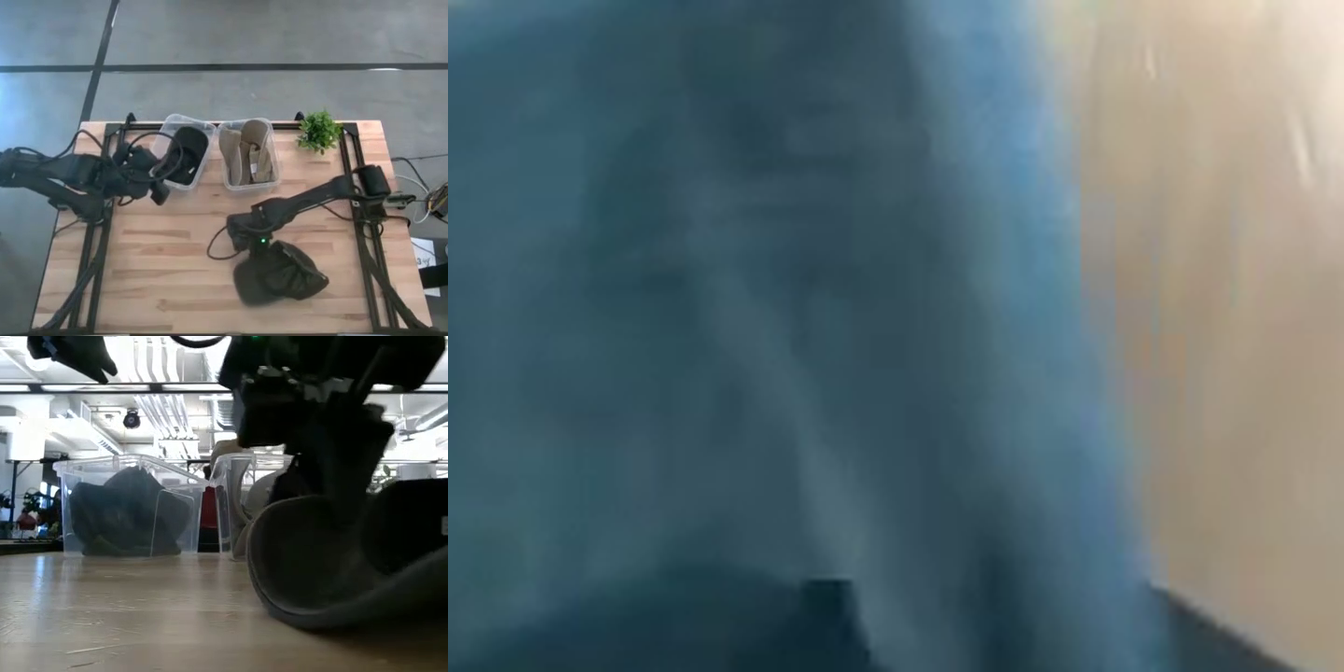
Give me the range from the camera to the dark hat at pixel [937, 384]. (in meters)
=> Around 0.136 m.
Tell me the distance from the camera to the surface at [1302, 559]. (in meters)
=> Around 0.135 m.
How far would I have to move to get from the surface at [814, 270] to the dark hat at pixel [937, 384] in a straight line (meters)?
=> Around 0.018 m.
